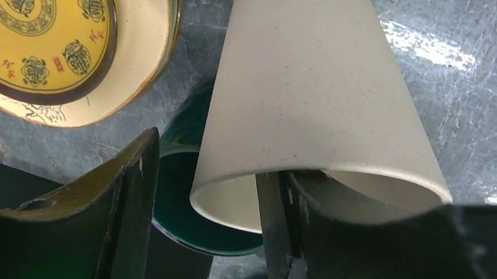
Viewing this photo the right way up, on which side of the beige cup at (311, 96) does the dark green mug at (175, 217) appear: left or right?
left
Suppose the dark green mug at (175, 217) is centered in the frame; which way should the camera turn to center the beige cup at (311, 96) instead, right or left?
right
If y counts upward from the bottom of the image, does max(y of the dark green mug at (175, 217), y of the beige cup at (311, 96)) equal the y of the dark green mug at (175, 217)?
no
